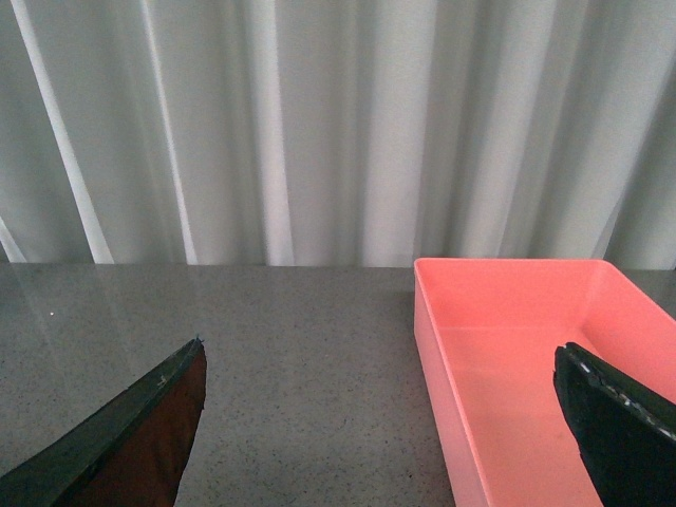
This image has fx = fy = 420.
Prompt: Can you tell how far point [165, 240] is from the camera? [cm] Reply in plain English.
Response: 73.7 cm or so.

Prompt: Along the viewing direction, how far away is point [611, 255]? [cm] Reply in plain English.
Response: Maybe 71.2 cm.

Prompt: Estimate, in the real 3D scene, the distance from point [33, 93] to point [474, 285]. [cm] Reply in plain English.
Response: Somewhere around 66.7 cm.

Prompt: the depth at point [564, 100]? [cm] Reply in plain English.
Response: Around 59.6 cm.

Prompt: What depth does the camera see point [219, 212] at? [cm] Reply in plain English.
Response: Around 68.4 cm.

